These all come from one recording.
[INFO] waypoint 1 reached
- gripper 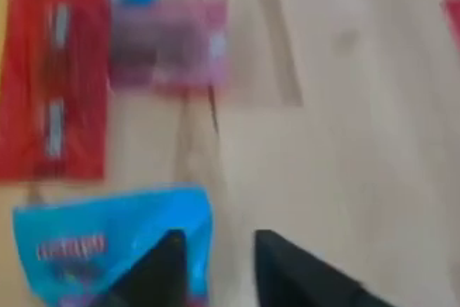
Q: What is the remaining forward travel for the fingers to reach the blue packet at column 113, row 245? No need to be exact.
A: 32 mm
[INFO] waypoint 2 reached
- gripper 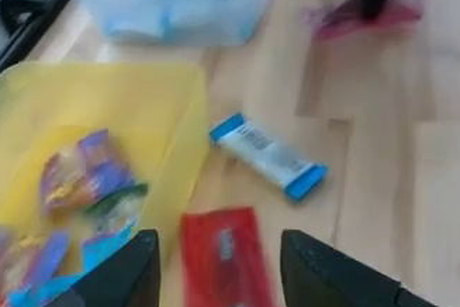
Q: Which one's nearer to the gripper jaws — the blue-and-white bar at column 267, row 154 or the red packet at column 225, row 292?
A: The red packet
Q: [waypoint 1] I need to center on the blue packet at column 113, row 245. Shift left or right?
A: Left
